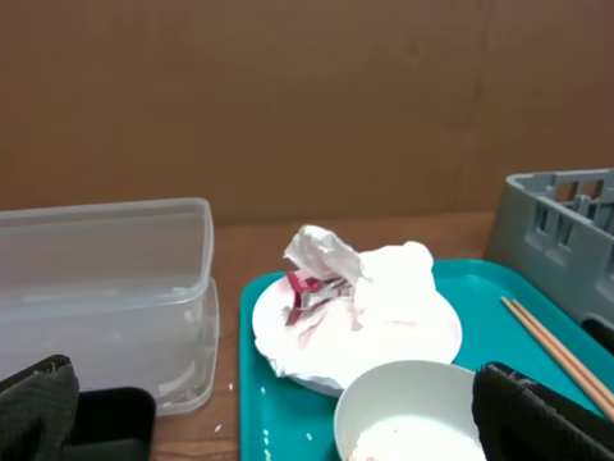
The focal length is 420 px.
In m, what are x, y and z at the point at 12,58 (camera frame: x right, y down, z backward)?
(-0.381, -0.223, -0.507)

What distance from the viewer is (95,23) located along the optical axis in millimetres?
502

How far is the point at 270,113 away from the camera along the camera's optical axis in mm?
575

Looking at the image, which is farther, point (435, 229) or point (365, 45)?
point (435, 229)

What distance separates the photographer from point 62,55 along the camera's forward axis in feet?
1.68

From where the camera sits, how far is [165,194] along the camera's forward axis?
60.6cm

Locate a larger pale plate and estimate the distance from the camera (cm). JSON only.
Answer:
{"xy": [404, 336], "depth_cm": 38.6}

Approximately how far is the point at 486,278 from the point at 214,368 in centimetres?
32.0

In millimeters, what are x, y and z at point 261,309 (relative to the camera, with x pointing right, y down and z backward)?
(-45, 76, -401)

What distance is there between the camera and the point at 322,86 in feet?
1.86

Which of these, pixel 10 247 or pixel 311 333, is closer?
pixel 311 333

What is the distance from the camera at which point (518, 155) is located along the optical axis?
2.124 ft

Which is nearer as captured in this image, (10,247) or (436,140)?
(10,247)

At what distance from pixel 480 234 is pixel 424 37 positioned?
0.918 ft

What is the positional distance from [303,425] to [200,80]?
0.44 meters

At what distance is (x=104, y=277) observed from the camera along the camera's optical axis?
446 millimetres

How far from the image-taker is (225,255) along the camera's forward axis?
55.3 cm

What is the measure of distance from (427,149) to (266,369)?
418 mm
